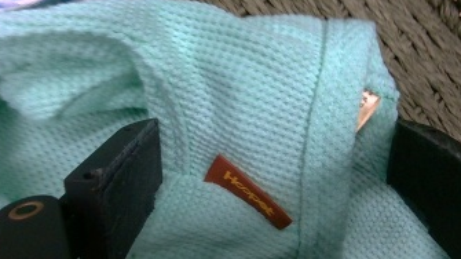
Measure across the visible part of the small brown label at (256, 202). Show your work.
True size ~ 3.2 cm
Endpoints: (212, 167), (285, 225)
Size in pixels = sqrt((285 - 212)**2 + (225 - 167)**2) = 93 px
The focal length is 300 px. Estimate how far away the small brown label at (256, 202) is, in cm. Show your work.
Distance from the camera = focal length * true size / size in pixels = 300 * 3.2 / 93 = 10.3 cm
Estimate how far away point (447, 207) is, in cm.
7.3
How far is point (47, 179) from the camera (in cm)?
8.9
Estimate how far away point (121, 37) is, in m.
0.092
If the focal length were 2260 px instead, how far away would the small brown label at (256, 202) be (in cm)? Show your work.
Distance from the camera = focal length * true size / size in pixels = 2260 * 3.2 / 93 = 77.8 cm
